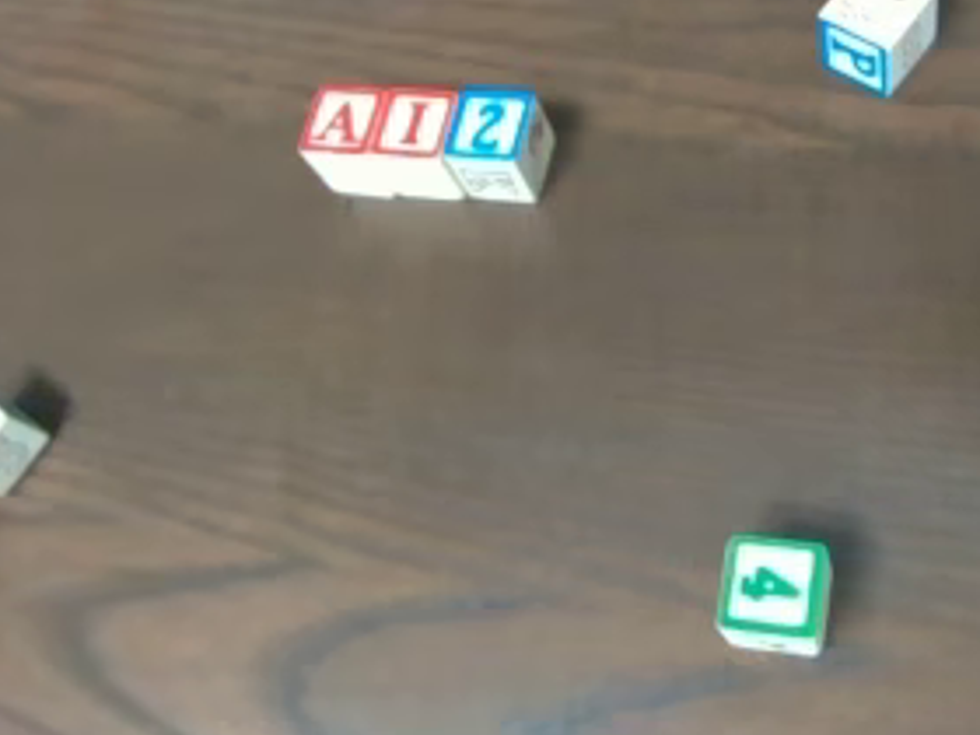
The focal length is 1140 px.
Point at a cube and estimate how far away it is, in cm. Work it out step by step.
Position in the image: (771, 614)
Edges: (768, 648), (781, 540)
Apparent size = sqrt((781 - 768)^2 + (648 - 540)^2) = 109 px
Physical size ≈ 3.2 cm
Depth = focal length * physical size / apparent size = 1140 * 3.2 / 109 = 33.5 cm
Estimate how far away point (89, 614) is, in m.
0.43
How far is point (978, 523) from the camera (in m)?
0.36
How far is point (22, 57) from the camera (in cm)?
52.9
